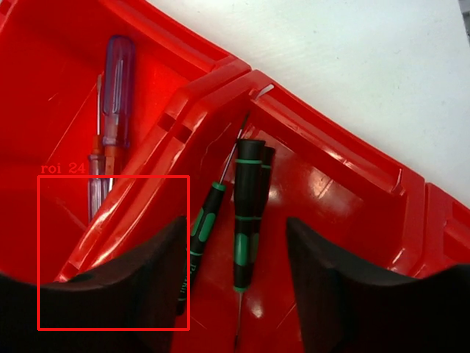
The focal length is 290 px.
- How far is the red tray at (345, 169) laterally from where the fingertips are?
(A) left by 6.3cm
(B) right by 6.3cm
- (B)
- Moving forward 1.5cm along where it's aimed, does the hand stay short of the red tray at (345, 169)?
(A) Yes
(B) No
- (A)
